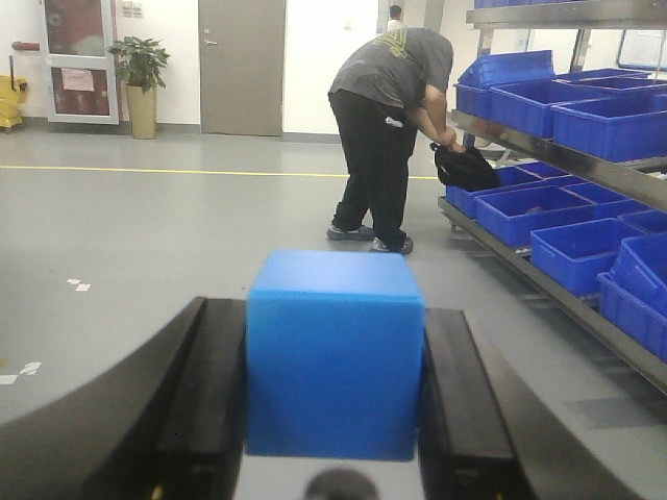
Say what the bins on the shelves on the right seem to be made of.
The bins seem to be made of plastic.
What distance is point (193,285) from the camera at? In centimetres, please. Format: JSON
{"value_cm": 225}
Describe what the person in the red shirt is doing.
The shirt is dark grey; they're bending over by the shelves.
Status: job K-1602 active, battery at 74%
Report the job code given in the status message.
The job code is K-1602.
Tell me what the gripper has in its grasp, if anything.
The gripper is holding a blue block between its dark fingers.
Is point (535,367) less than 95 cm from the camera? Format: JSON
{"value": false}
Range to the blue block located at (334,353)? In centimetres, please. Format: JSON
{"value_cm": 10}
